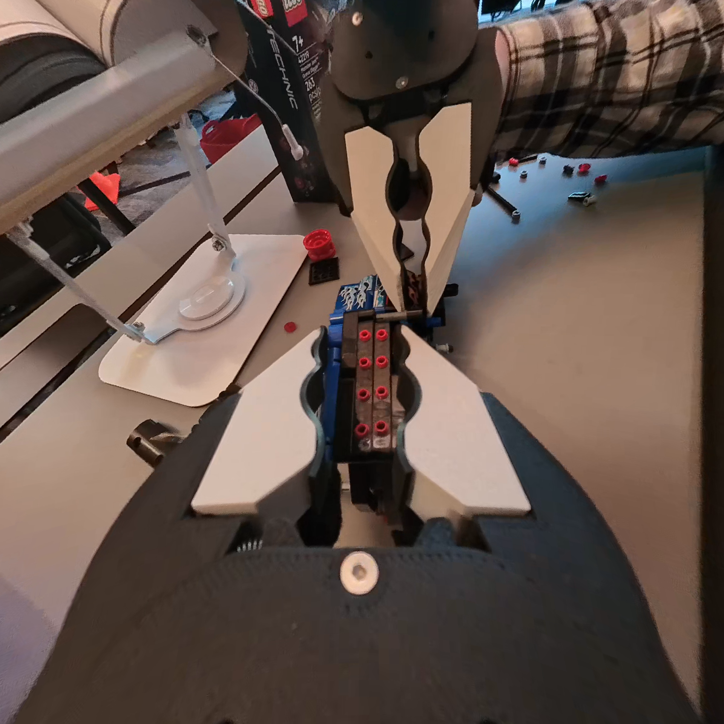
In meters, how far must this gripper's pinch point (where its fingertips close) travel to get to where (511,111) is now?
0.21

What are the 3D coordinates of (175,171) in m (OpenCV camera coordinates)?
(-1.618, -1.657, 2.641)

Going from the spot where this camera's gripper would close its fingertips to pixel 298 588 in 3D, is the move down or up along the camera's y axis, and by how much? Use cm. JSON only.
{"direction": "down", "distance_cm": 5.1}

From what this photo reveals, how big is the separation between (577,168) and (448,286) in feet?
0.84

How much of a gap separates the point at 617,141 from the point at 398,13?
0.21 m

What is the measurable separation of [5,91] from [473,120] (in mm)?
227

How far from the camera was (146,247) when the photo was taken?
0.44 metres

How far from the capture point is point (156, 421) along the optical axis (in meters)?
0.26

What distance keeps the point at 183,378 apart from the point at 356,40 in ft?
0.89

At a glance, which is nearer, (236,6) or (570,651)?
(570,651)

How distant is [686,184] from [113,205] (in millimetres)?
2130

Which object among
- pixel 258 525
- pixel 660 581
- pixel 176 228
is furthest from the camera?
pixel 176 228

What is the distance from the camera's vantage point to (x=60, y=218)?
0.99m

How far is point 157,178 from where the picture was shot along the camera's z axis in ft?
8.68

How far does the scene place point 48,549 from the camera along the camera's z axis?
0.719 ft

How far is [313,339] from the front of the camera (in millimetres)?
120

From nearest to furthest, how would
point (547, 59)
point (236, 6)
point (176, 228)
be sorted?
point (547, 59) < point (236, 6) < point (176, 228)

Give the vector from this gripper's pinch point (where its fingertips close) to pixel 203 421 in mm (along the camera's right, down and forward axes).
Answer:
(-43, 32, -69)

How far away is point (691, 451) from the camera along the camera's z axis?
0.17 m

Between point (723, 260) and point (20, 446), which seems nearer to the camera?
point (723, 260)

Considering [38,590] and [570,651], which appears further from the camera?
[38,590]

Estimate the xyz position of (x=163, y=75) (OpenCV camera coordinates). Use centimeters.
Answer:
(-12.7, -18.3, 19.4)

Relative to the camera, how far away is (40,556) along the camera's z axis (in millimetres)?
218

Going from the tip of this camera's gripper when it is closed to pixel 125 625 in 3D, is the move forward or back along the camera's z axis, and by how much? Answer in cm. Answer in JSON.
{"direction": "back", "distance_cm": 10.5}

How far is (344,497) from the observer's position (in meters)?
0.20

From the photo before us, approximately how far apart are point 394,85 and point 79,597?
212 millimetres

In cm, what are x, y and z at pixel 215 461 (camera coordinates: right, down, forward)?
(-3.5, 2.4, 7.2)
